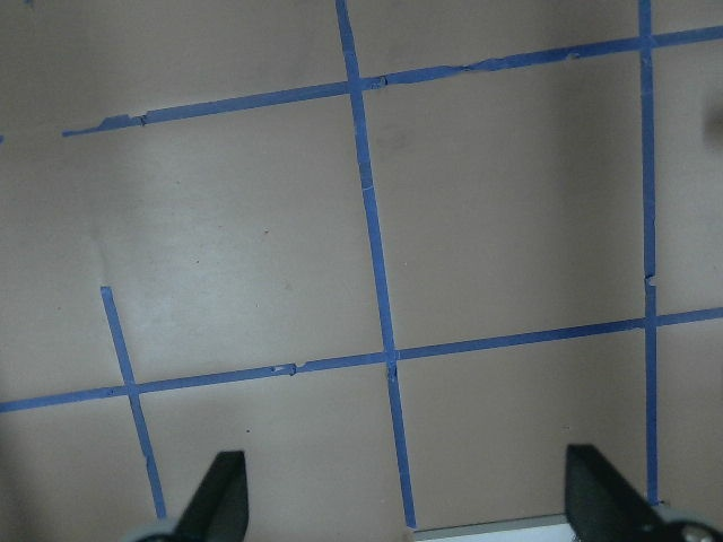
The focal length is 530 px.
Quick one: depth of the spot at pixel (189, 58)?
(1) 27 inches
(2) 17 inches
2
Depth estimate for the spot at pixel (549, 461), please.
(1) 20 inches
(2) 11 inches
1
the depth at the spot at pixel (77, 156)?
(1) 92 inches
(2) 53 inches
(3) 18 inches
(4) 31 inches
3
